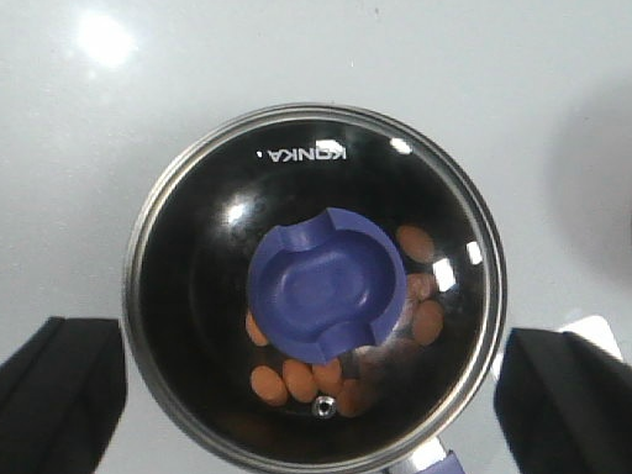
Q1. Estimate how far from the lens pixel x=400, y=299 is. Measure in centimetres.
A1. Approximately 23.2cm.

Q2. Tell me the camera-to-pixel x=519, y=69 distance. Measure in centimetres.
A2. About 38.2cm from the camera.

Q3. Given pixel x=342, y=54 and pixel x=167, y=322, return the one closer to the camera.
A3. That would be pixel x=167, y=322.

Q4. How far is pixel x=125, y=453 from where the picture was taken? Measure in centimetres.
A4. 35.7cm, roughly.

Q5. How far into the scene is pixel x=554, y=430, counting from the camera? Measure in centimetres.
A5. Looks like 9.2cm.

